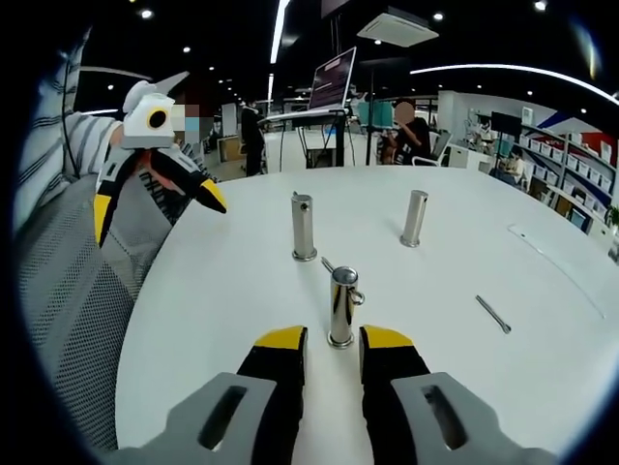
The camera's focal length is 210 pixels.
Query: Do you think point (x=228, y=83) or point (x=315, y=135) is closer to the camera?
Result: Going with point (x=315, y=135).
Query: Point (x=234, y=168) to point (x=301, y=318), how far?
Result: Looks like 4.66 metres.
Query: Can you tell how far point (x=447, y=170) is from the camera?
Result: That's 0.66 metres.
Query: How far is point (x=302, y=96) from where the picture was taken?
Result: About 4.67 metres.
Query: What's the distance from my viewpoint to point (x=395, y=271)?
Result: It's about 0.19 metres away.
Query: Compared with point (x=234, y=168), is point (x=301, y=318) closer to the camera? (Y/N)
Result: Y
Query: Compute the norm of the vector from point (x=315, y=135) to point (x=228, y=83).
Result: About 4.23 metres, straight-line.
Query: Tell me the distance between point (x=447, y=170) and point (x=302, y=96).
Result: Close to 5.49 metres.
